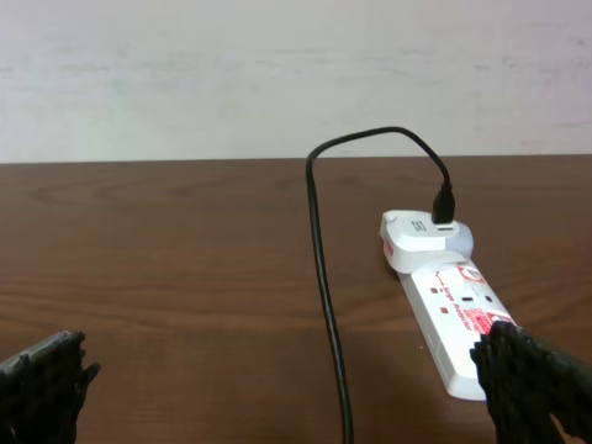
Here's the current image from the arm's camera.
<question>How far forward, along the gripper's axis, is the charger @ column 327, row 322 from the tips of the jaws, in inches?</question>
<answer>Roughly 7.1 inches ahead of the tips.</answer>
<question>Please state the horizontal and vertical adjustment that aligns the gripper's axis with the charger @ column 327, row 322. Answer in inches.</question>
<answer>It's 1.7 inches right and 5.2 inches down in the gripper's frame.</answer>
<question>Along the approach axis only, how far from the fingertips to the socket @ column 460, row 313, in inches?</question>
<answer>Roughly 6.7 inches ahead of the tips.</answer>
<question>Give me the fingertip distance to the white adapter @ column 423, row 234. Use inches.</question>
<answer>approx 10.5 inches</answer>
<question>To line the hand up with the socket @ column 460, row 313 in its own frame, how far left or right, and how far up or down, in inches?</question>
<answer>To center the socket @ column 460, row 313 on the tool axis, the gripper moves 5.5 inches right and 4.5 inches down.</answer>
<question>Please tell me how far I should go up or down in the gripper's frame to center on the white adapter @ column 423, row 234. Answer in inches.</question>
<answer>The gripper should go 3.0 inches down.</answer>
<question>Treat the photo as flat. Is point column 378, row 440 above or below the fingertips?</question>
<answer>In the photo, point column 378, row 440 is below the fingertips.</answer>
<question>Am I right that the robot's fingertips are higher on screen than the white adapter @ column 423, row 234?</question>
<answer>No.</answer>
